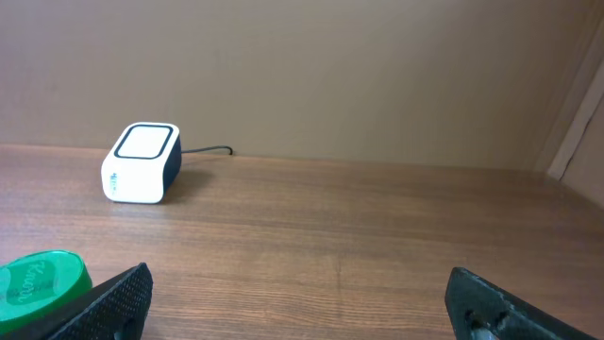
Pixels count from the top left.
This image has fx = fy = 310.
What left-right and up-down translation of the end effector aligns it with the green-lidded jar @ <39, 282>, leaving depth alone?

0.181 meters to the left, 0.089 meters down

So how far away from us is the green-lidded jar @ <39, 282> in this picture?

0.211 meters

